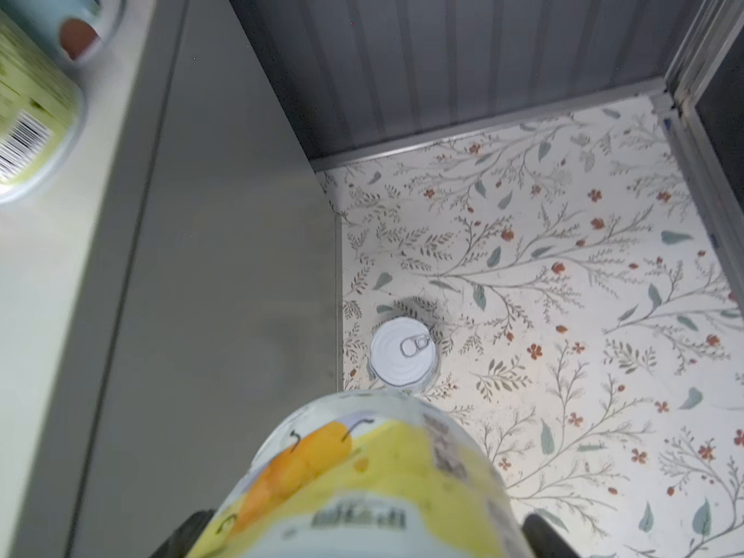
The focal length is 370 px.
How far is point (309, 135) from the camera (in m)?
0.61
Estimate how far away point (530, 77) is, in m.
0.53
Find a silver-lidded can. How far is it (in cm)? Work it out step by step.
Position in the image: (403, 353)
Edge pixels: (370, 344), (438, 363)
Size in pixels = sqrt((438 - 370)^2 + (363 - 344)^2) = 71 px
Real size ≈ 7.8 cm
Distance from the camera = focal length * real size / size in pixels = 370 * 7.8 / 71 = 40.6 cm
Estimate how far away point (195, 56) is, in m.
0.24
